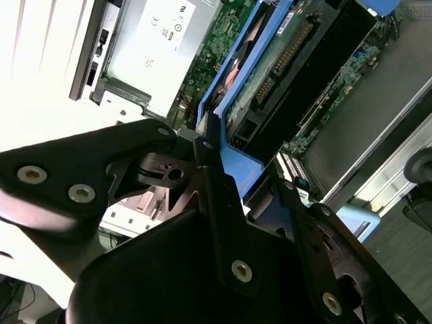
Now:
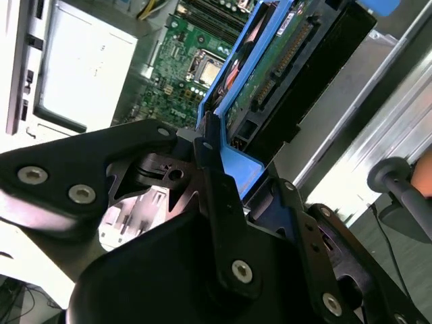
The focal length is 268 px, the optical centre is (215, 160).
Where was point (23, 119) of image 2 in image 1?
[89, 84]
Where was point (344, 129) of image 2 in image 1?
[418, 106]
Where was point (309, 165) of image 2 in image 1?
[375, 143]
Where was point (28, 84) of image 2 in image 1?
[101, 44]
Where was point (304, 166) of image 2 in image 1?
[368, 144]
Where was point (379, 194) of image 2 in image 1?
[415, 185]
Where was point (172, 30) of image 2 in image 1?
[229, 4]
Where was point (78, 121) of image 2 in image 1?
[144, 88]
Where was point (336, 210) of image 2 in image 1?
[369, 201]
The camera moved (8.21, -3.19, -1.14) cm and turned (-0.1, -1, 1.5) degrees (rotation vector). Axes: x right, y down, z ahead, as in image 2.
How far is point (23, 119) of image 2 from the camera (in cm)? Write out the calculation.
Match in image 1: (89, 84)
Lens distortion: small
With the camera's turn undone = (89, 84) rotated by (0.1, 1, -1.5) degrees = (93, 87)
Parallax in x = 93 - 23 = 70 px
Pixels from centre = 93 - 215 = -122 px
Depth = (focal length × move right - pixels from centre × move ahead) / parallax = (268 × 8.21 - (-122) × (-1.14)) / 70 = (2200.28 - 139.08) / 70 = 2061.2 / 70 = 29.4 cm
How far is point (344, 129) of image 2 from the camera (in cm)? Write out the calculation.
Match in image 1: (418, 106)
Lens distortion: small
With the camera's turn undone = (418, 106) rotated by (0.1, 1, -1.5) degrees = (424, 99)
Parallax in x = 424 - 344 = 80 px
Pixels from centre = 424 - 215 = 209 px
Depth = (focal length × move right - pixels from centre × move ahead) / parallax = (268 × 8.21 - 209 × (-1.14)) / 80 = (2200.28 - (-238.26)) / 80 = 2438.54 / 80 = 30.5 cm
